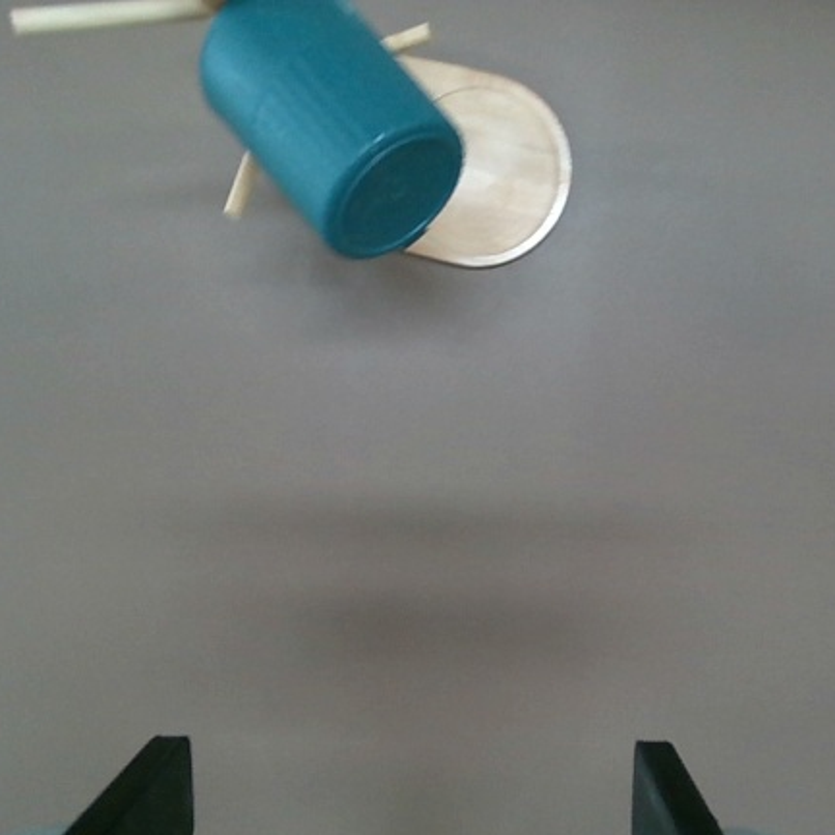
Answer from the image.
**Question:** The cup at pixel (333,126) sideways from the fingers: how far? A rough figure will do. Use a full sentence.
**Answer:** The lateral offset of the cup at pixel (333,126) from the gripper fingertips is 42mm left.

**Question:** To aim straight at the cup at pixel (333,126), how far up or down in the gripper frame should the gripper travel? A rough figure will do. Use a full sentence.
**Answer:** On the wrist cam picture, the cup at pixel (333,126) is away from where the fingers aim, vertically, by 188mm up.

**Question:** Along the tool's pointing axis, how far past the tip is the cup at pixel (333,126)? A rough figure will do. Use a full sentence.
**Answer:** In the pointing direction, the distance still to close between the jaws and the cup at pixel (333,126) is 150mm.

